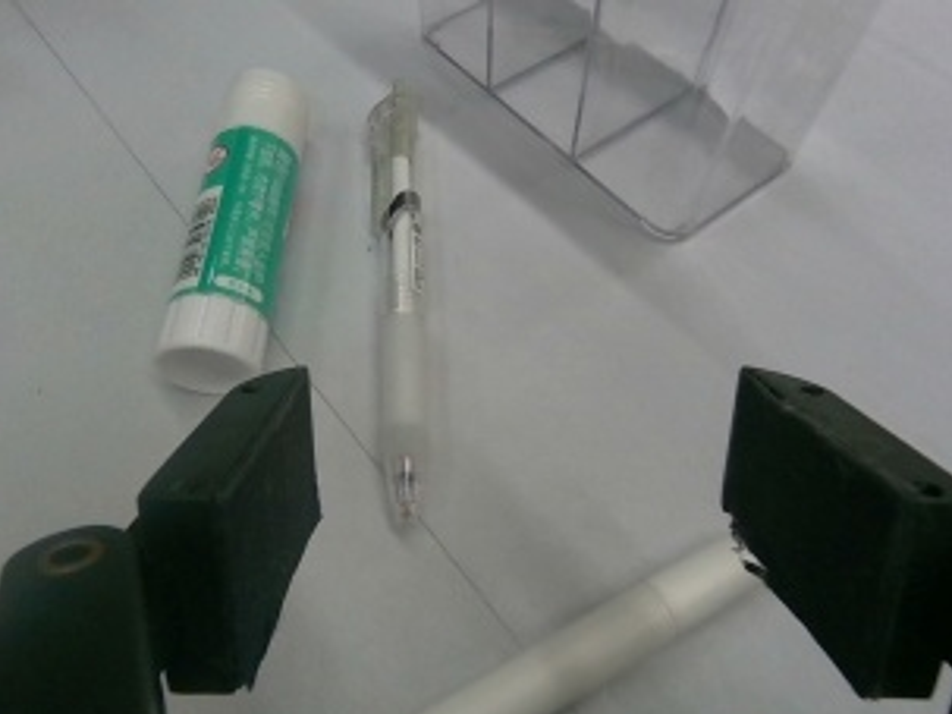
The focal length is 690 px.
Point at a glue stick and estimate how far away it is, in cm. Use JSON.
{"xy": [224, 294], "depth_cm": 16.2}
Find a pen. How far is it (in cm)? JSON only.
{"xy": [403, 438], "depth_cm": 16.8}
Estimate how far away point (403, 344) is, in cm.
17.6
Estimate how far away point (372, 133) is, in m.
0.21
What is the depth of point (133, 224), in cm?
20.5
